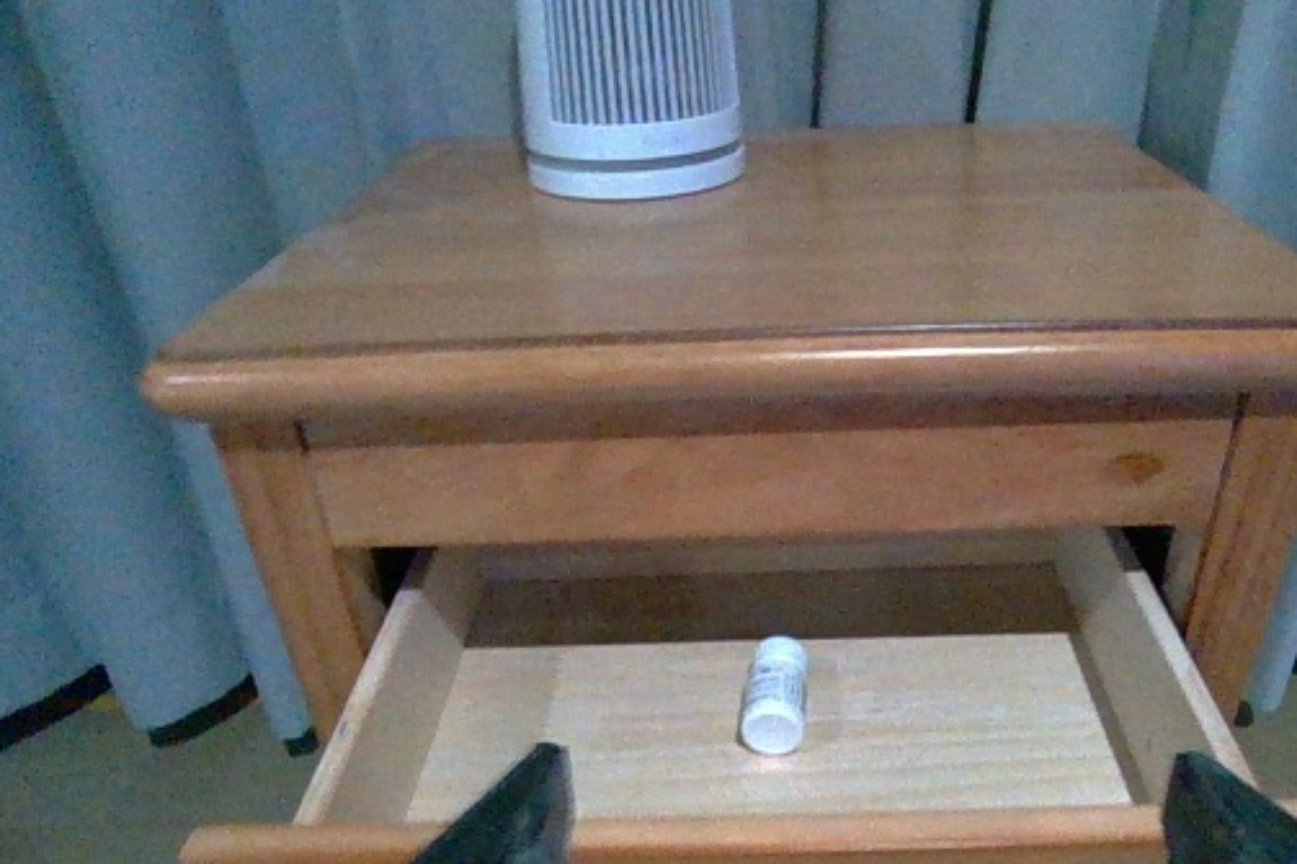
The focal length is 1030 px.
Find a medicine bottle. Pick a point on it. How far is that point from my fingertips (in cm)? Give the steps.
Where the fingertips would meet: pixel (855, 788), depth ≈ 10.2 cm
Medicine bottle: pixel (774, 692), depth ≈ 48.5 cm
Forward = object depth − fingertip depth = 48.5 − 10.2 = 38.3 cm
Right of the fingertips ≈ -0.4 cm
Down from the fingertips ≈ 3.5 cm
Distance = √(forward² + right² + down²) = √(38.3² + (-0.4)² + 3.5²) = 38.5 cm
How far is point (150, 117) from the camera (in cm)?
62.9
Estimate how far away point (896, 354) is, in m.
0.381
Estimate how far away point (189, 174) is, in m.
0.659
